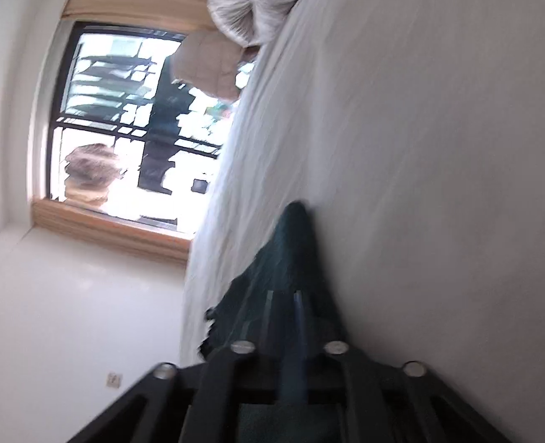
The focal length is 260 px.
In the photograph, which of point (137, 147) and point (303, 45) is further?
point (137, 147)

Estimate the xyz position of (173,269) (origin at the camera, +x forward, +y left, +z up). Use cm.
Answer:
(247.2, 101.6, -48.4)

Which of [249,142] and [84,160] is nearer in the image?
[249,142]

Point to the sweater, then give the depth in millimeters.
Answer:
[287, 242], 173 millimeters

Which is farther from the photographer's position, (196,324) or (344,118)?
(196,324)

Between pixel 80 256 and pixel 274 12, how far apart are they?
8.381 feet

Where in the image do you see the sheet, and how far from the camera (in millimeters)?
(455, 149), 83 millimeters

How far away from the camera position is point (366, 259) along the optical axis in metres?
0.122

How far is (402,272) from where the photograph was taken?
0.319 feet

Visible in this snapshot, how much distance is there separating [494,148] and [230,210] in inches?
19.50

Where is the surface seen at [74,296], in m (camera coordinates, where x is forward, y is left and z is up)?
(1.641, 1.689, -0.608)

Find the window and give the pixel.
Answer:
[128,128]

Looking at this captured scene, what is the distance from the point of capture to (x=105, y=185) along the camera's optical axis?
282.3cm

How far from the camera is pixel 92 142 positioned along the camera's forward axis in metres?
2.741

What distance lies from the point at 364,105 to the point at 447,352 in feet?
0.503

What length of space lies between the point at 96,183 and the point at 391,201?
3.565m

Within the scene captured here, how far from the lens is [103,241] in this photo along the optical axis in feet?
7.393

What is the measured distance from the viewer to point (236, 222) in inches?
17.73

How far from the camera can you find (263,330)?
9.2 centimetres

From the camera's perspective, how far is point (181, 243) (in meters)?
2.513
